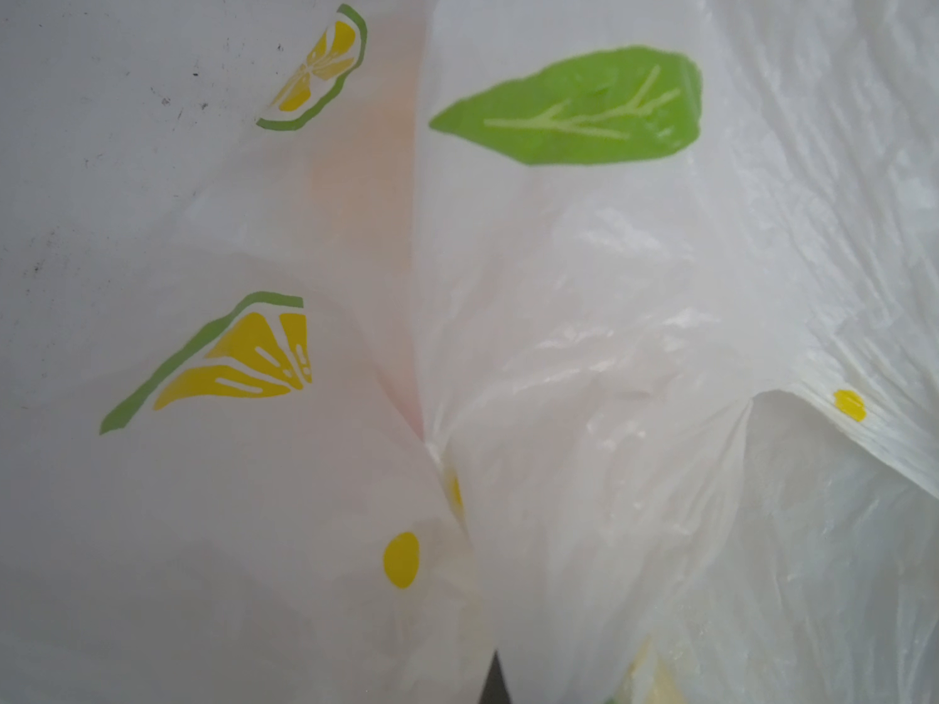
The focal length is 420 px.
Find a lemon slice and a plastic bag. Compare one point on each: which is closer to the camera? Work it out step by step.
Lemon slice: pixel (311, 88), depth ~ 23.0 cm
Plastic bag: pixel (194, 553), depth ~ 16.6 cm
Compare the depths: 16.6 < 23.0
Answer: plastic bag
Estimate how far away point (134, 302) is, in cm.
18.0
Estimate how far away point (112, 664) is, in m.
0.152
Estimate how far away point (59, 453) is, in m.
0.160
